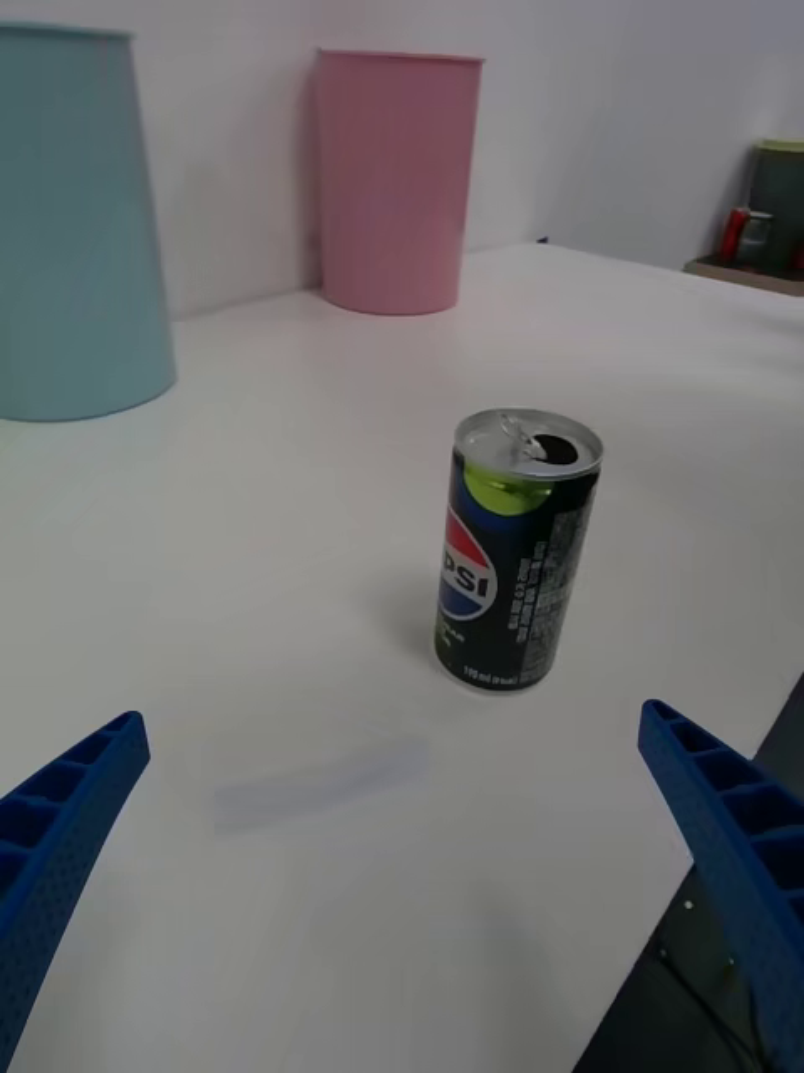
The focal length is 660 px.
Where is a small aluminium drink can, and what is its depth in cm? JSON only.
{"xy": [520, 554], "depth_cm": 23.0}
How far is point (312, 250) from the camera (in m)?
0.737
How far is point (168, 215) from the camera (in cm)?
60.8
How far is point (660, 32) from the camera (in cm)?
101.1
